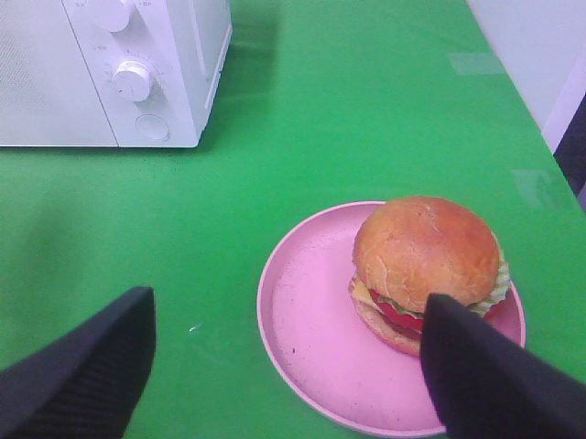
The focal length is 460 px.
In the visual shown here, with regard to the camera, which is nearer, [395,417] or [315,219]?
[395,417]

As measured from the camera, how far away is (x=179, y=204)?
48.1 cm

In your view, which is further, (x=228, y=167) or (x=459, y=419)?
(x=228, y=167)

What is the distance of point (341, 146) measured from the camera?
530 mm

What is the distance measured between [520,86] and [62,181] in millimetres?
593

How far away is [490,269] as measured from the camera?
0.324 metres

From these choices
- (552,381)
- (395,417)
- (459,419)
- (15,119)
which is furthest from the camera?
(15,119)

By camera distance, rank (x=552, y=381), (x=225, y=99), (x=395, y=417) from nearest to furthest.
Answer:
(x=552, y=381)
(x=395, y=417)
(x=225, y=99)

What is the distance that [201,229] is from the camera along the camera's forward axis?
0.456 metres

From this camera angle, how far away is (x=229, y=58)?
2.202ft

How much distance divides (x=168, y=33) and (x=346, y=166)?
0.737 ft

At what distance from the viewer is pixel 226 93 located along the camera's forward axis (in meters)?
0.613

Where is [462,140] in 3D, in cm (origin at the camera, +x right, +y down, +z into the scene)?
(19.4, -7.2, 52.7)

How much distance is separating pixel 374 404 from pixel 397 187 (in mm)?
225

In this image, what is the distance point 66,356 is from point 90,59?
0.419 meters

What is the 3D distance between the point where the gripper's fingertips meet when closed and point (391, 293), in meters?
0.219

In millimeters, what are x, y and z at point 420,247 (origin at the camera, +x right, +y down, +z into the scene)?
(87, 31, 316)

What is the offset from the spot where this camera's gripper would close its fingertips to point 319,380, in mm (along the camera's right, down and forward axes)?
(14, 95, 230)

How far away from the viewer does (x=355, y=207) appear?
17.10 inches

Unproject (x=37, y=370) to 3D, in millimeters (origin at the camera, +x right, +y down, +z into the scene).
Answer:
(-44, 29, 81)

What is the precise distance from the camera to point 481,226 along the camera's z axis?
33.6 centimetres

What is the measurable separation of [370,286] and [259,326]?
0.092m

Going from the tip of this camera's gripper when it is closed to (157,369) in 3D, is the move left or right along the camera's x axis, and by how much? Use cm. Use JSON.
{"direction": "left", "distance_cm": 3.8}

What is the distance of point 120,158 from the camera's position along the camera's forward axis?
0.536 meters

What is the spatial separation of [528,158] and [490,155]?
0.129 feet

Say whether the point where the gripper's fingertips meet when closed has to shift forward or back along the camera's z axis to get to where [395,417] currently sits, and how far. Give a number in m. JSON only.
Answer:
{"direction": "forward", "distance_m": 0.209}
